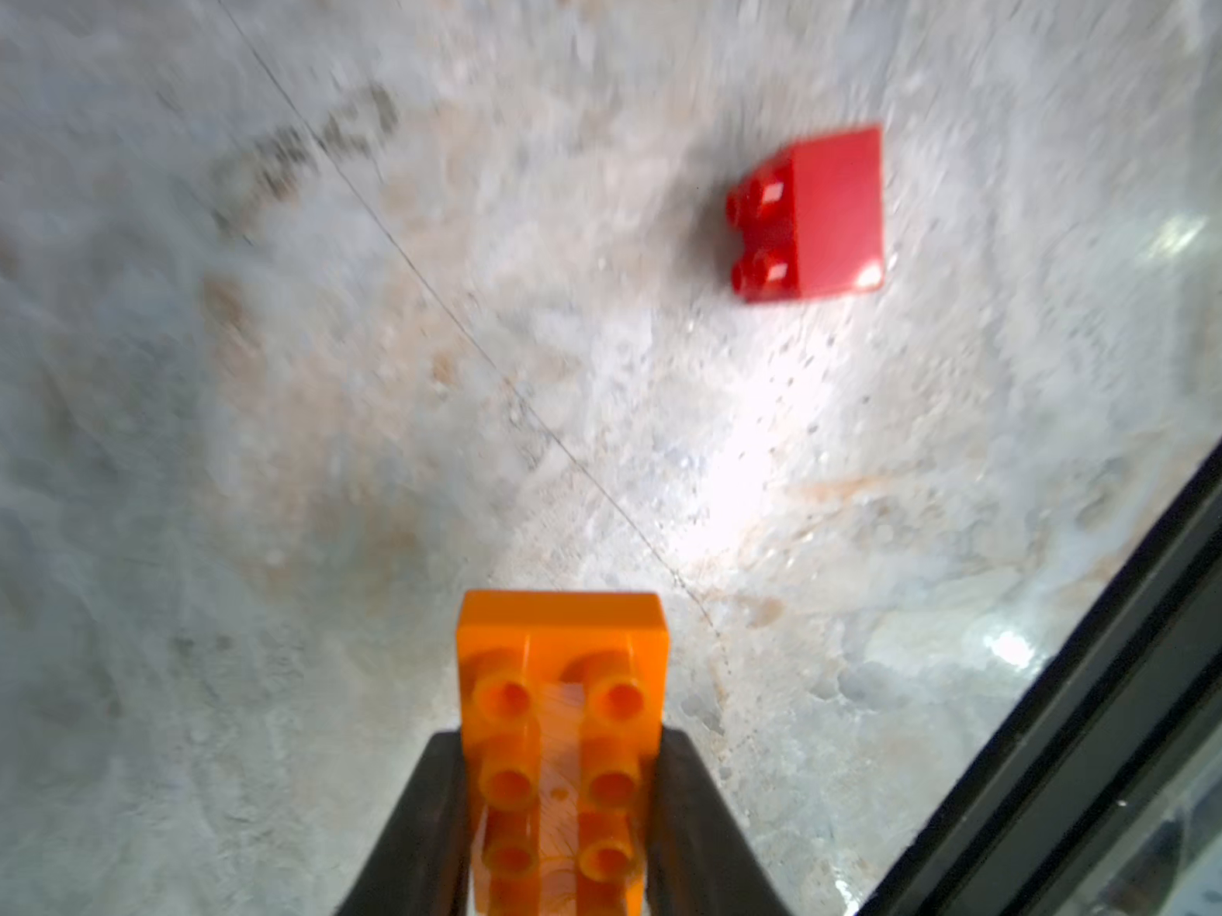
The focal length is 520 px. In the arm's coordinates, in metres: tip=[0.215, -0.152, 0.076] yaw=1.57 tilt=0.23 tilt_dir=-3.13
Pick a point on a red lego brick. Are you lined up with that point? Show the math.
Red lego brick: at (804, 209)
Going straight down, the gripper lands at: (555, 755)
Offset right in the picture ≈ 0.054 m
Offset up in the picture ≈ 0.094 m
Picture right, in the arm's axes = (cos(yaw), sin(yaw)) = (cos(1.57), sin(1.57)) = (0.001, 1.000)
Picture up, in the arm's axes = (-sin(yaw), cos(yaw)) = (-1.000, 0.001)
Move = offset right × picture right + offset up × picture up = 0.054 × (0.001, 1.000) + 0.094 × (-1.000, 0.001) = (-0.094, 0.054) m
Target = tip + move = (0.215, -0.152) + (-0.094, 0.054) = (0.121, -0.098) m
Length of the move = √((-0.094)² + 0.054²) = 0.108 m
Lined up (within 0.02 m)? 0.108 ≥ 0.02, so no
